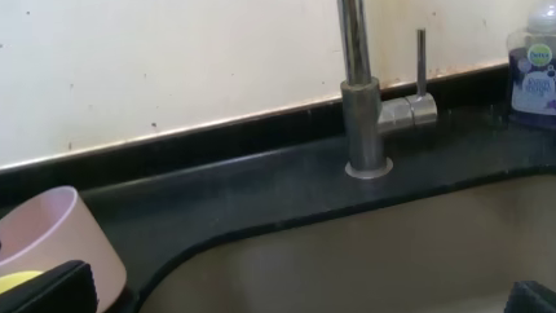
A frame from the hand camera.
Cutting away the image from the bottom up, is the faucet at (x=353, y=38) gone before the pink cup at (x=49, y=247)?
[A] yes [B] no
B
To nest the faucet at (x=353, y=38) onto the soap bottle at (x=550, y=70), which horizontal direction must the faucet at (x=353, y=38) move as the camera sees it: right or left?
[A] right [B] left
A
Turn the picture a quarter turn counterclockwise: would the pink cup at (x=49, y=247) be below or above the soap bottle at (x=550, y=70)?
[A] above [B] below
B
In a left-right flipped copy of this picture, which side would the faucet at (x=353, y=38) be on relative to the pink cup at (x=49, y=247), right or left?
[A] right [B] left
B
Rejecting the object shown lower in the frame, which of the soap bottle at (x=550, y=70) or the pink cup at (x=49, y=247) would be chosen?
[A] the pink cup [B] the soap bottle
B
